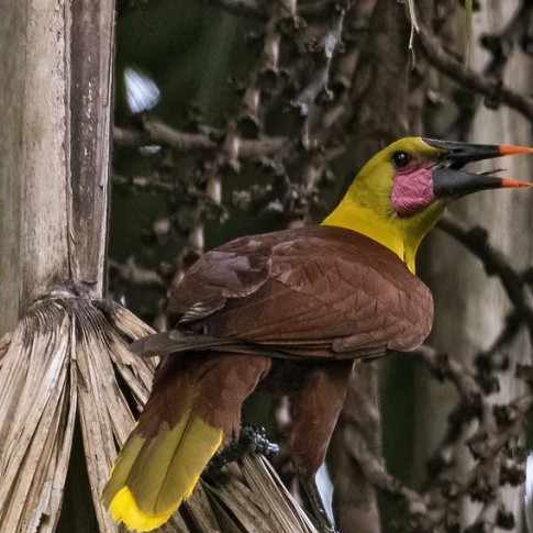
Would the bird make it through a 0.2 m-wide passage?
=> yes
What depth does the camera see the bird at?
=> approximately 1.28 m
